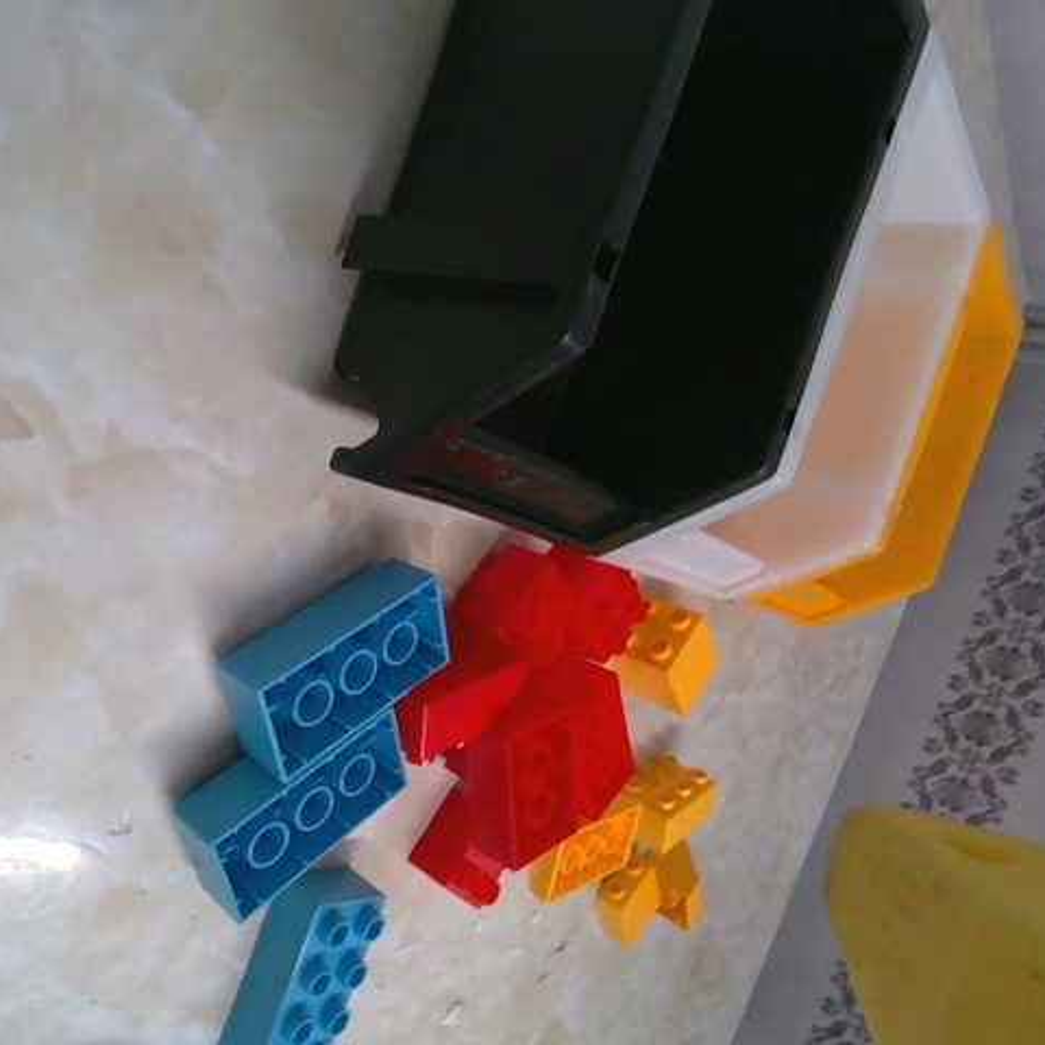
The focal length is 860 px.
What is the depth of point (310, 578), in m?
0.243
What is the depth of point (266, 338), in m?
0.213
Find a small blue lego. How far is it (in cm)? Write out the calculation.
Location: (308, 967)
Edges: (255, 945), (357, 984)
Span in pixels = √((357 - 255)² + (984 - 945)²) = 109 px
Physical span ≈ 3.5 cm
Depth = focal length · physical span / span in pixels = 860 · 3.5 / 109 = 27.6 cm
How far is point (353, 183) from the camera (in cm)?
21.8
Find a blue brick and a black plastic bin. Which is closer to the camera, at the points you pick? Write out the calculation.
Blue brick: at (253, 832), depth ≈ 22.4 cm
Black plastic bin: at (601, 260), depth ≈ 16.9 cm
Depths: 16.9 < 22.4
Closer: black plastic bin
